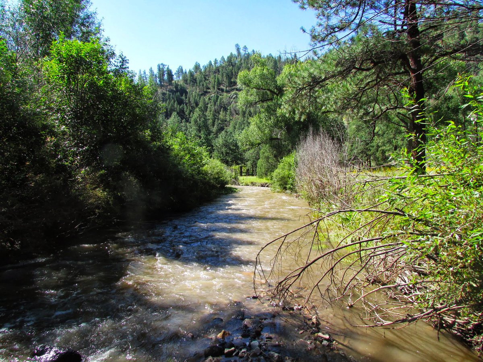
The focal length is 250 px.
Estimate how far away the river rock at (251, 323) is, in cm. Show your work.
Endpoints: (242, 323), (260, 322)
Physical span: about 28.6 cm
Span in the image = sqrt((260 - 242)^2 + (323 - 322)^2) = 18 px
Depth = focal length * physical span / span in the image = 250 * 28.6 / 18 = 397.2 cm
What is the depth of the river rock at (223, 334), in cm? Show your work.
Endpoints: (217, 338), (228, 331)
Physical span: about 18.9 cm
Span in the image = sqrt((228 - 217)^2 + (338 - 331)^2) = 13 px
Depth = focal length * physical span / span in the image = 250 * 18.9 / 13 = 363.5 cm
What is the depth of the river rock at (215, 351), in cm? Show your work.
Endpoints: (204, 351), (224, 349)
Physical span: about 26.8 cm
Span in the image = sqrt((224 - 204)^2 + (351 - 349)^2) = 20 px
Depth = focal length * physical span / span in the image = 250 * 26.8 / 20 = 335.0 cm
